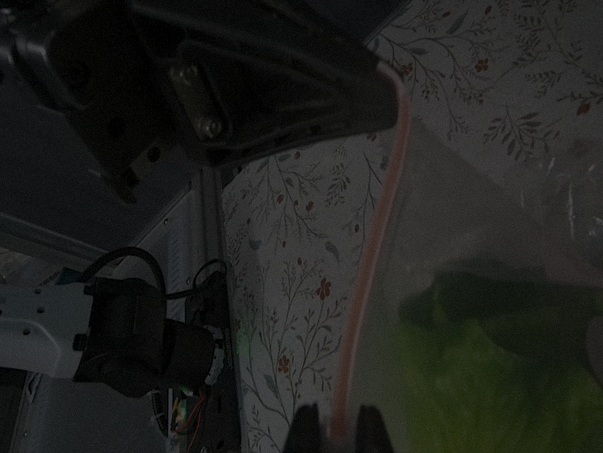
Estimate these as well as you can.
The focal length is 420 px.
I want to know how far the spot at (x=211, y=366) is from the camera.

18.7 in

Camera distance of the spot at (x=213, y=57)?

5.0 in

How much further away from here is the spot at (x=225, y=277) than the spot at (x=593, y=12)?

9.1 in

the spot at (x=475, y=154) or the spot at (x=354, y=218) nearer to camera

the spot at (x=475, y=154)

